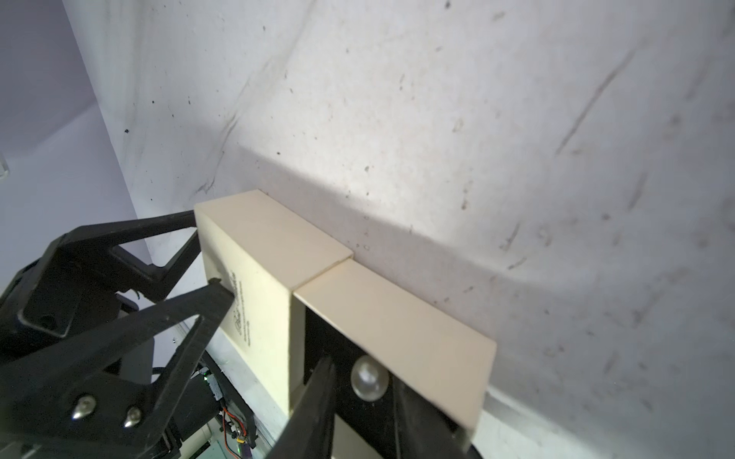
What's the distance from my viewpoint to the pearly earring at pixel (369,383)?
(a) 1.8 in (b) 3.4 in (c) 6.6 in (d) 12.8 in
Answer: b
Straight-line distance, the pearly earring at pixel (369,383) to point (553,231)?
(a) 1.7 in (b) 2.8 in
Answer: b
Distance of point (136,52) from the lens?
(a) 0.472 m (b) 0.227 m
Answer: b
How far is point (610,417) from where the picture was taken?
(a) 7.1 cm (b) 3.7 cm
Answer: a
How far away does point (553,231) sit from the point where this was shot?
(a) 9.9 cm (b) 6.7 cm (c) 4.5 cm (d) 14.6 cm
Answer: b
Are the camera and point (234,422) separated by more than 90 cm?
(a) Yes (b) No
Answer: b
